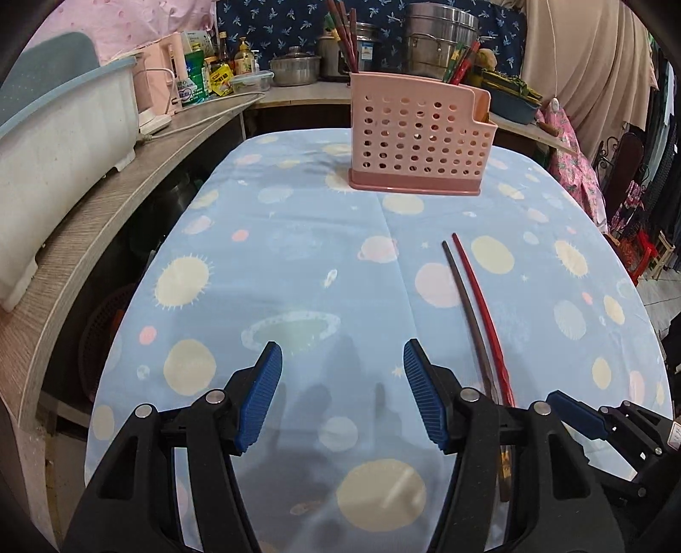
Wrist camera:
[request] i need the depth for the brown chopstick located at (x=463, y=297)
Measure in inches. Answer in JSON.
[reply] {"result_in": 8.2}
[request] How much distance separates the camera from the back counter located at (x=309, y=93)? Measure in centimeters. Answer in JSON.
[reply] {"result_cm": 62.5}
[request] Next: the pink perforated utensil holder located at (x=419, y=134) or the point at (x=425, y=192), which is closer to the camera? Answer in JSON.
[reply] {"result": "pink perforated utensil holder located at (x=419, y=134)"}
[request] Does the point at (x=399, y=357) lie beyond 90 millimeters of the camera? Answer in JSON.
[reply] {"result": true}
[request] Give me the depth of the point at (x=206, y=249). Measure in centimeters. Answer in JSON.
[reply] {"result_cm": 24.9}
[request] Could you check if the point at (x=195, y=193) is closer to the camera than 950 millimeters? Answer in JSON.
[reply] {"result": true}
